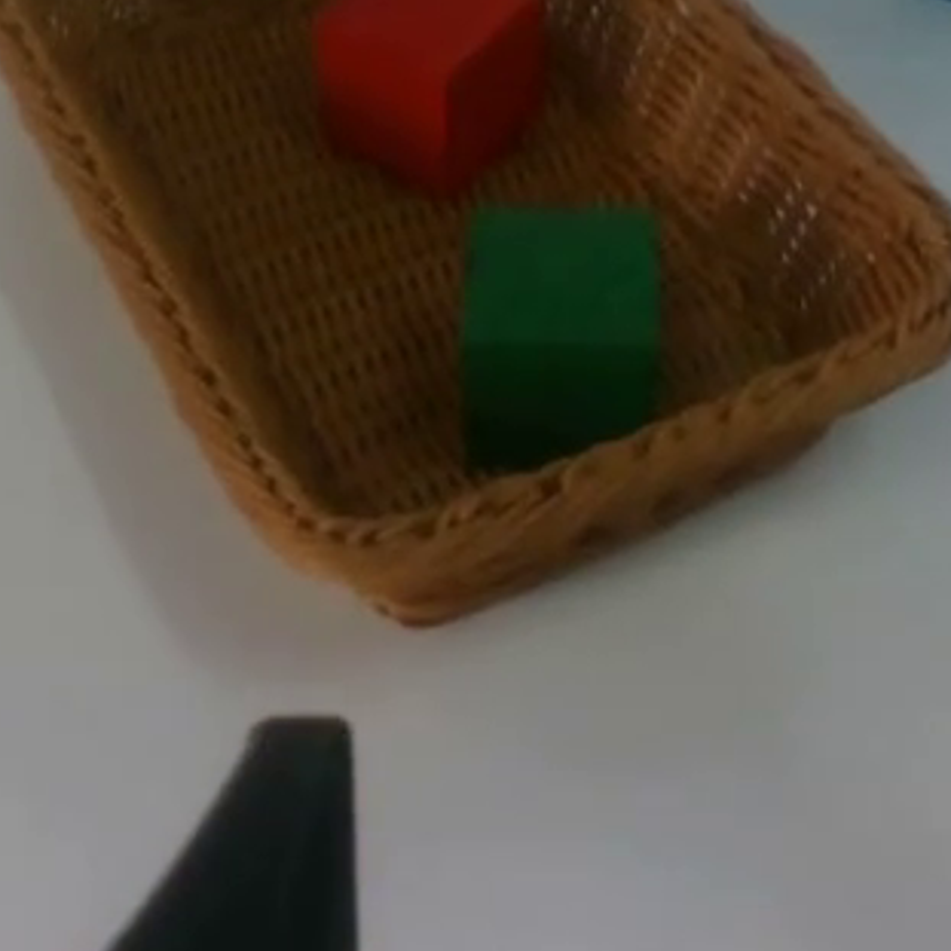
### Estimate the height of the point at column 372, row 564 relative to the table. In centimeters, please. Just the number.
6.3

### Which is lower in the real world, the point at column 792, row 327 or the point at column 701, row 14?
point at column 792, row 327

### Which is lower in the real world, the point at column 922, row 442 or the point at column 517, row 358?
point at column 922, row 442

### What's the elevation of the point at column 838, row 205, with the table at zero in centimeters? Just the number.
5.3

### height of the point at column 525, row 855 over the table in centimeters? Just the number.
0.0

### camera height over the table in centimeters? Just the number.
40.1

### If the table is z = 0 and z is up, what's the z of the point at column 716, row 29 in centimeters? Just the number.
6.2

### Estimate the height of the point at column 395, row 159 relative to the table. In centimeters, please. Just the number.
2.1

